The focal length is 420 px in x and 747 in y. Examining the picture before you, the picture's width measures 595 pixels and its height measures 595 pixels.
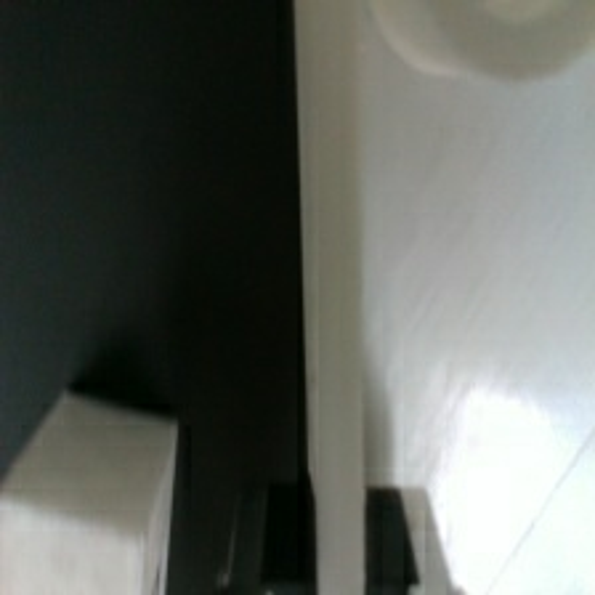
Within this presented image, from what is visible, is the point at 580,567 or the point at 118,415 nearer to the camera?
the point at 118,415

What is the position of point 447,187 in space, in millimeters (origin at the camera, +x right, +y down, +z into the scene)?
(39, -16, 112)

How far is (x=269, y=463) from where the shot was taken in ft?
0.39

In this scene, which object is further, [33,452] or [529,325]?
[529,325]

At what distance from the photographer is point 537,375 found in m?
0.12

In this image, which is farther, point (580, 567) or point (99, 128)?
point (580, 567)

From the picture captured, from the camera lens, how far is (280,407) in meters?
0.12

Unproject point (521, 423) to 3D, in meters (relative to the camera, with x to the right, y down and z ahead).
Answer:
(0.064, 0.021, 0.123)

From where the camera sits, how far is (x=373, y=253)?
0.11m

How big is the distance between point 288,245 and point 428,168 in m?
0.04

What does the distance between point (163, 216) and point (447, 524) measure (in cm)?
9.5

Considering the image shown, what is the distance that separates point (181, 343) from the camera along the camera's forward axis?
11.2cm

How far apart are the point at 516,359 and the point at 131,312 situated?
106 millimetres

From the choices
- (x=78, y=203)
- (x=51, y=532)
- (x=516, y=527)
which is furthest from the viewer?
(x=516, y=527)

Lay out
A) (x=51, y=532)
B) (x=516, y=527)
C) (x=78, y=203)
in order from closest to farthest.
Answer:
(x=51, y=532), (x=78, y=203), (x=516, y=527)

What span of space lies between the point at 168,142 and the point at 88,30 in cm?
2.3

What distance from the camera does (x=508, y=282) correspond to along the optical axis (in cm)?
11.6

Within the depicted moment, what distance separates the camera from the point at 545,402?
0.12m

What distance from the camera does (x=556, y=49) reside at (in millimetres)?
107

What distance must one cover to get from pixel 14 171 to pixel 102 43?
0.094 ft

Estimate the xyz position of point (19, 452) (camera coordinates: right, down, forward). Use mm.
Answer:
(-76, 24, 114)

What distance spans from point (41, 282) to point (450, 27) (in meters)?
0.11

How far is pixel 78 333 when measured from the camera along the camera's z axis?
110mm
